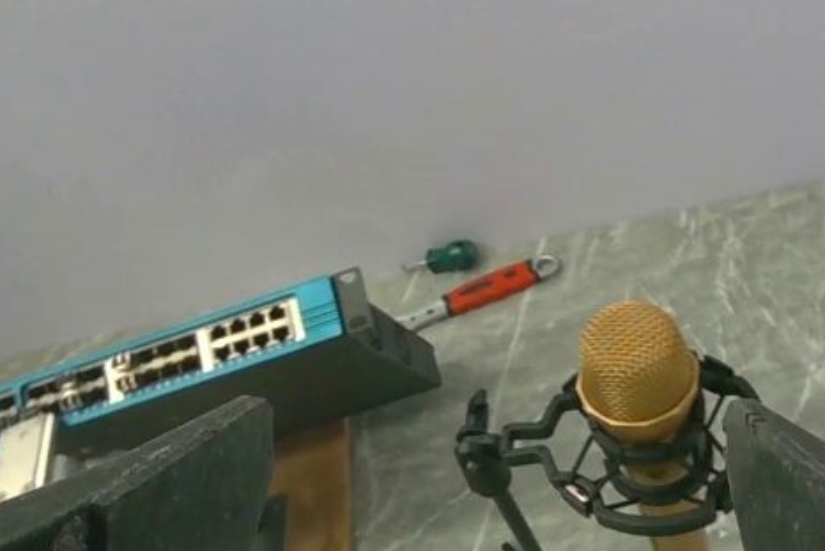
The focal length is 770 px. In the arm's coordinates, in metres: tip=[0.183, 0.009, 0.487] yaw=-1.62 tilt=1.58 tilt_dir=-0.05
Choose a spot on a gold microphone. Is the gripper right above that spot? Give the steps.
Gold microphone: pixel (638, 371)
Spot straight below the gripper: below the picture
Offset right in the picture ~ 0.018 m
Offset up in the picture ~ 0.093 m
Picture right, in the arm's axes = (cos(yaw), sin(yaw)) = (cos(-1.62), sin(-1.62)) = (-0.049, -0.999)
Picture up, in the arm's axes = (-sin(yaw), cos(yaw)) = (0.999, -0.049)
Move = offset right * picture right + offset up * picture up = 0.018 * (-0.049, -0.999) + 0.093 * (0.999, -0.049) = (0.092, -0.023) m
New position = tip + move = (0.183, 0.009) + (0.092, -0.023) = (0.275, -0.014) m
Distance to move = sqrt(0.092**2 + (-0.023)**2) = 0.095 m
Lined up (within 0.02 m)? 0.095 >= 0.02, so no
